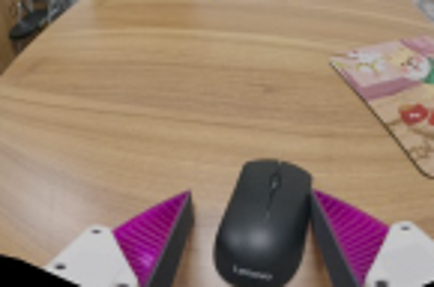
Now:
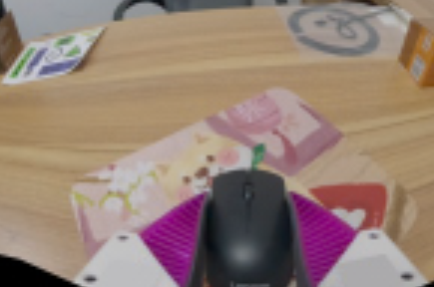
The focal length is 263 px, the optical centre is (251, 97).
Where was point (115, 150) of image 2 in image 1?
[350, 44]
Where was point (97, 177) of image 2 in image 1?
[346, 54]
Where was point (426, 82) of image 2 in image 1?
out of view
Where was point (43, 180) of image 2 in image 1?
[294, 52]
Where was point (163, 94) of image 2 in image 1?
[365, 23]
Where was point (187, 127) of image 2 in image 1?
[389, 41]
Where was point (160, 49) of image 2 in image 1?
[346, 0]
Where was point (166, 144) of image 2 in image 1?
[383, 46]
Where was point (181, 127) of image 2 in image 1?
[386, 41]
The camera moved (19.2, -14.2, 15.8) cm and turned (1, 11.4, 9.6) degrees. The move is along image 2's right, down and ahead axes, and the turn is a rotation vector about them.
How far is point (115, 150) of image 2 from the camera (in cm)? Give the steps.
In image 1: (350, 44)
Lens distortion: too large to triangulate
Depth ≈ 23.0 cm
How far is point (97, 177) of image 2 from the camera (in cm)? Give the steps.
In image 1: (346, 54)
Lens distortion: too large to triangulate
Depth ≈ 20.4 cm
